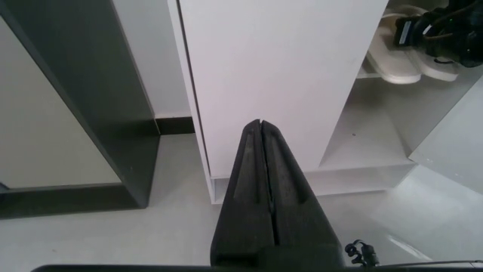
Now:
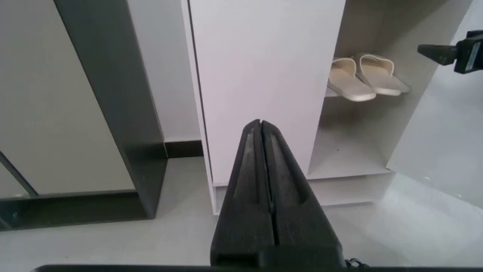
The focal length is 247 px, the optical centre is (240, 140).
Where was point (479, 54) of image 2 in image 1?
out of view
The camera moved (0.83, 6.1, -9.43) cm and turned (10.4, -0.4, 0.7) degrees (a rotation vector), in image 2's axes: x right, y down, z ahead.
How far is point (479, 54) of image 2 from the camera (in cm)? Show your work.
Same point in image 1: out of view, so can't triangulate
Depth by eye ~ 29.0 cm
